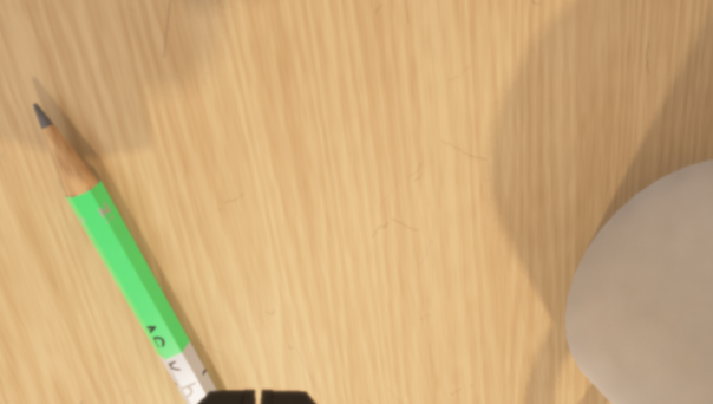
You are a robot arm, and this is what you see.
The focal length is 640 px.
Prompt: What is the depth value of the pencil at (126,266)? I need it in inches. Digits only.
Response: 6.1

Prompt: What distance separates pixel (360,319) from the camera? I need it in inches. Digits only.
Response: 7.4

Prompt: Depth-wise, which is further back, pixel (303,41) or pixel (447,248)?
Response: pixel (447,248)

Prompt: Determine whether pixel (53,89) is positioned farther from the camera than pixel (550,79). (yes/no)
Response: no

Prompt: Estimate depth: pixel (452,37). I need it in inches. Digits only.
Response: 6.4

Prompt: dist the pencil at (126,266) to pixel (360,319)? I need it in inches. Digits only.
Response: 2.7

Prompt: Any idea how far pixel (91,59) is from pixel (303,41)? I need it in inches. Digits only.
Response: 2.0

